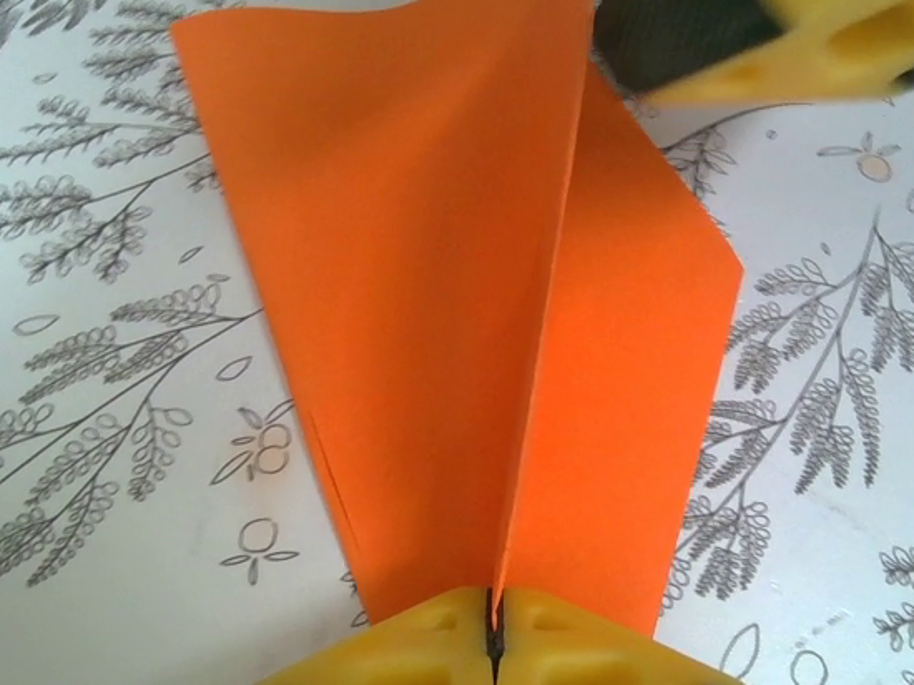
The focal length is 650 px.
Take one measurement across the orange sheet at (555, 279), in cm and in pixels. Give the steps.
Physical size ~ 9.4 cm
Edges: (285, 369), (714, 227)
Apparent size = sqrt((714 - 285)**2 + (369 - 227)**2) = 452 px
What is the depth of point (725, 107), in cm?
16.0
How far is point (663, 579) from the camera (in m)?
0.107
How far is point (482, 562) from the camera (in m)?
0.104
